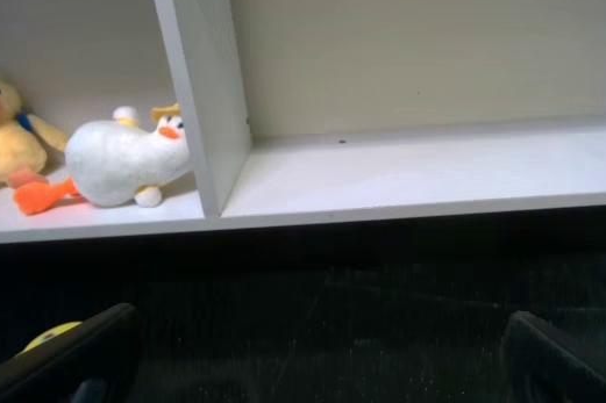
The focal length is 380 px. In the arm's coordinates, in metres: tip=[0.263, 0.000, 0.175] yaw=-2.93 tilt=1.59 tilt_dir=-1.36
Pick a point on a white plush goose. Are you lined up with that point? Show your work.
White plush goose: pixel (127, 159)
Spot straight below the gripper: below the image
Offset right in the image ≈ -0.168 m
Offset up in the image ≈ 0.216 m
Image right, in the arm's axes = (cos(yaw), sin(yaw)) = (cos(-2.93), sin(-2.93)) = (-0.978, -0.210)
Image up, in the arm's axes = (-sin(yaw), cos(yaw)) = (0.210, -0.978)
Move = offset right * image right + offset up * image up = -0.168 * (-0.978, -0.210) + 0.216 * (0.210, -0.978) = (0.210, -0.176) m
Target = tip + move = (0.263, 0.000) + (0.210, -0.176) = (0.473, -0.176) m
Length of the move = sqrt(0.210^2 + (-0.176)^2) = 0.274 m
Lined up (within 0.02 m)? 0.274 >= 0.02, so no
